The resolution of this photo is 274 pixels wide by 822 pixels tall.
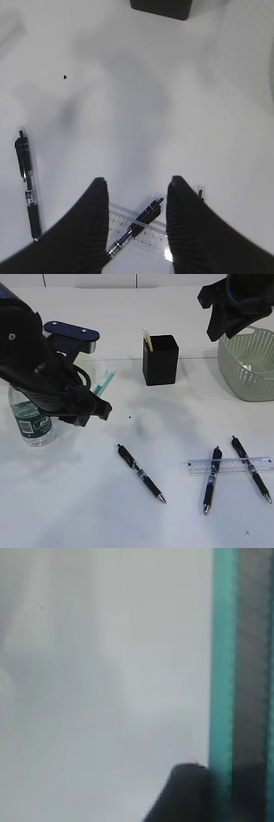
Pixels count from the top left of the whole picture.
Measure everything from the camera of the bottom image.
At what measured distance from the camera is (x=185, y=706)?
0.800ft

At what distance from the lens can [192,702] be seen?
0.24m

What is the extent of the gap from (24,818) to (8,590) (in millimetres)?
85

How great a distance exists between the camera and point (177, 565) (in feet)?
0.80

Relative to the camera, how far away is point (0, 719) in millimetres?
256

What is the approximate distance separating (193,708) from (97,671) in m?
0.04

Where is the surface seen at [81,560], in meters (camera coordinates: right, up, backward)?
(-0.021, 0.047, -0.251)

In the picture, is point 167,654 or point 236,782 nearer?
point 236,782

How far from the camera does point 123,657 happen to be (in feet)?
0.81

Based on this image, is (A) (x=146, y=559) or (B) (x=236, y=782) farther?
(A) (x=146, y=559)

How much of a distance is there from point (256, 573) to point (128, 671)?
145 mm

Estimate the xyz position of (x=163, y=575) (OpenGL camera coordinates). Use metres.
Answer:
(0.010, 0.042, -0.245)

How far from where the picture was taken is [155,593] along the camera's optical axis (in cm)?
24.6

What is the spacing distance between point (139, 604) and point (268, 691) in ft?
0.47

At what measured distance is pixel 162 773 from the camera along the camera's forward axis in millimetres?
245

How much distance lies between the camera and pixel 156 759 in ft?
0.81
